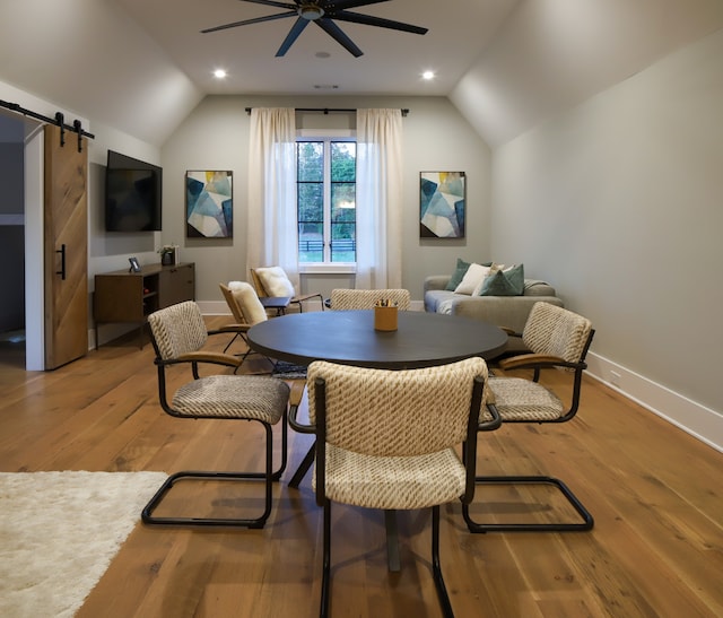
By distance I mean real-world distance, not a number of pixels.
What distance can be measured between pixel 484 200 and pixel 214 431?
5.66 m

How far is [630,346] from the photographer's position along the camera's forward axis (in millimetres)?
3980

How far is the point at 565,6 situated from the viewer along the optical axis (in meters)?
3.97

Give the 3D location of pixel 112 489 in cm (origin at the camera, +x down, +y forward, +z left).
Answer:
(80, 243, 111)

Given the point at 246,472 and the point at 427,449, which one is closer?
the point at 427,449

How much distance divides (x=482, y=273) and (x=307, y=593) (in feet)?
15.7

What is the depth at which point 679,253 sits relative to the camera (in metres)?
3.40

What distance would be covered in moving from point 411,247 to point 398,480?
20.7 feet

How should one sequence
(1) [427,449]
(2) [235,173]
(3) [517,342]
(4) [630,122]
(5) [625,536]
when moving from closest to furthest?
(1) [427,449]
(5) [625,536]
(4) [630,122]
(3) [517,342]
(2) [235,173]

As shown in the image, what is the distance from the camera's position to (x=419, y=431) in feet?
4.60

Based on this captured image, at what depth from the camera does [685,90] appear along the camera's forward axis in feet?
10.9

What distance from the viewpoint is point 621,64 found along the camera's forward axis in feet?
12.9

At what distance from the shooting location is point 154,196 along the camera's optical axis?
21.6 feet

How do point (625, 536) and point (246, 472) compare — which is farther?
point (246, 472)

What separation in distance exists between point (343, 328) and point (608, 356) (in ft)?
9.35

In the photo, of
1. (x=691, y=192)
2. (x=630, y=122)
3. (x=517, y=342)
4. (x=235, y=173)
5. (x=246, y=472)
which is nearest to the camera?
(x=246, y=472)

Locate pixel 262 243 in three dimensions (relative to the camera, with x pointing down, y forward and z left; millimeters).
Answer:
(-904, 7539, 1363)

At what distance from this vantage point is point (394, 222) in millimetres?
7531

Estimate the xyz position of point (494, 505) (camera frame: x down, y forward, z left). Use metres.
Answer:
(0.85, 2.36, -0.57)

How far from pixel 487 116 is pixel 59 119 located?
479 centimetres

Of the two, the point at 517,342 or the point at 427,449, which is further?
the point at 517,342

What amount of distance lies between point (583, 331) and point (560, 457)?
3.26 ft

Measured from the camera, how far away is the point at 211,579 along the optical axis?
1841 mm
